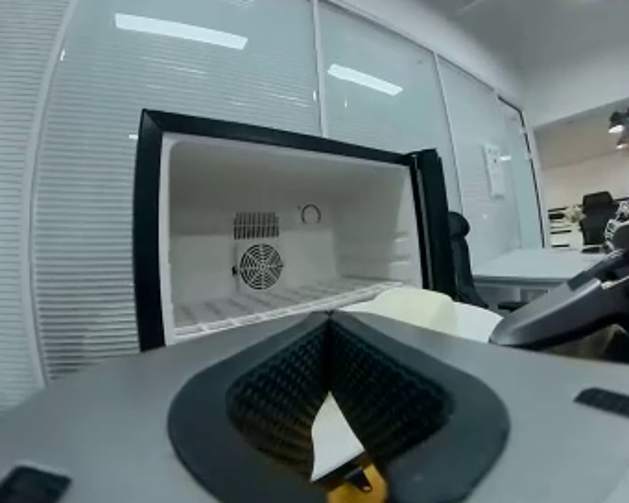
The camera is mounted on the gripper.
camera-to-fridge at (273, 247) distance:
50 cm.
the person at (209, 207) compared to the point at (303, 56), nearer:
Not in this picture.
the point at (476, 100) range from camera:
190 cm.
